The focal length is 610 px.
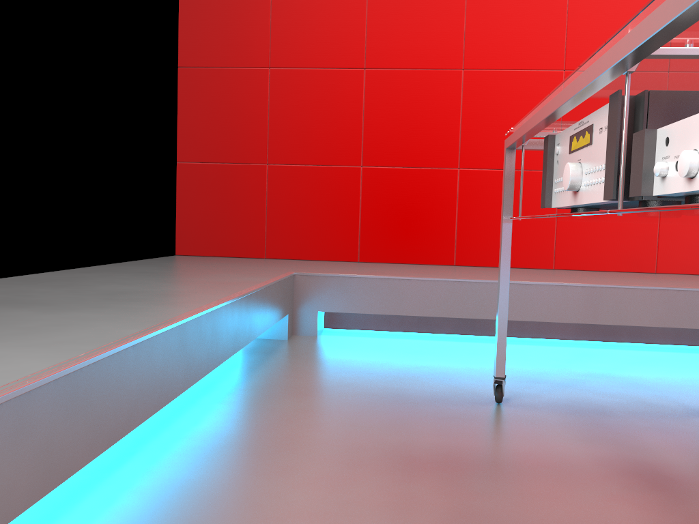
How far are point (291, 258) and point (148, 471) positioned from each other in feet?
7.12

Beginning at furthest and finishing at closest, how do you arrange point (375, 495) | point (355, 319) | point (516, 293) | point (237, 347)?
point (355, 319)
point (516, 293)
point (237, 347)
point (375, 495)

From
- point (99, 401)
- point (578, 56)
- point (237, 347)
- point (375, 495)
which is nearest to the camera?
point (99, 401)

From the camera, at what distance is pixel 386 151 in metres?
3.13

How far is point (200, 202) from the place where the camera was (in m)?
3.24

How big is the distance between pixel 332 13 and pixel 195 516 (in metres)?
2.76

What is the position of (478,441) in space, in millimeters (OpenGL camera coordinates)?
(273, -381, -1283)

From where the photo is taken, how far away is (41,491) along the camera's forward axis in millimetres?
752

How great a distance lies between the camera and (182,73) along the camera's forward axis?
321 cm

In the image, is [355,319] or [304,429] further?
[355,319]

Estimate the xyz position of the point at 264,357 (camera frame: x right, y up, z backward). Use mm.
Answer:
(-281, -318, -2005)

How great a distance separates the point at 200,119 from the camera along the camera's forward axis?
3213mm

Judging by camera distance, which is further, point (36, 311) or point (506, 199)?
point (506, 199)

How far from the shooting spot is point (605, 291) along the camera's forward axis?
7.52ft

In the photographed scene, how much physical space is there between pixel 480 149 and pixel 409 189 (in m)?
0.41

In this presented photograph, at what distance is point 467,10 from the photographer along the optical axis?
3.05 metres

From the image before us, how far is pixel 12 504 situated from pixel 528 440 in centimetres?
99

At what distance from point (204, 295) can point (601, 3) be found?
253 centimetres

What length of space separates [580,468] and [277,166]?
2.37 m

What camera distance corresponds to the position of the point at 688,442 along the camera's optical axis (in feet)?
4.33

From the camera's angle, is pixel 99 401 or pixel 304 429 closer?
pixel 99 401

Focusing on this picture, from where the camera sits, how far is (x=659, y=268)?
9.97 ft

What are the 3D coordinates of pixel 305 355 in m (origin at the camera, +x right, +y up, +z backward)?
(-0.15, -0.32, -2.07)
